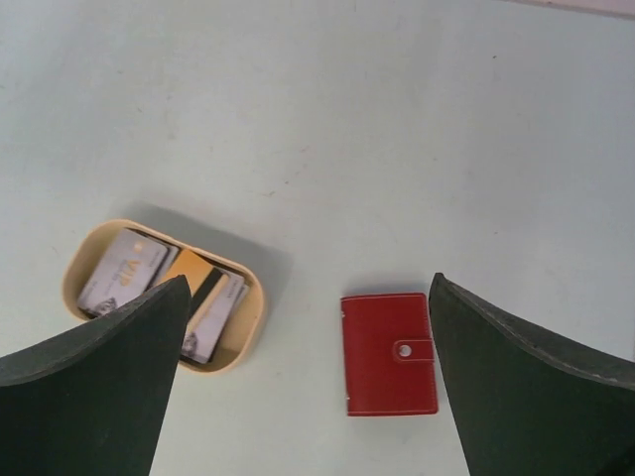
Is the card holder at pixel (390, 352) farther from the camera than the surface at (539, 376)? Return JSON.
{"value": true}

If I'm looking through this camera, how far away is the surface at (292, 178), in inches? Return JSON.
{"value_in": 18.0}

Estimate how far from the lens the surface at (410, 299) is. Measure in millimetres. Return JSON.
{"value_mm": 389}

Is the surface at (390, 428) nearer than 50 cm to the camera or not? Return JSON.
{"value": true}

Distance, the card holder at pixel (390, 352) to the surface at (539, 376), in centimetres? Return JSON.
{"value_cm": 30.8}

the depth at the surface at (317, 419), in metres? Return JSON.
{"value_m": 0.383}

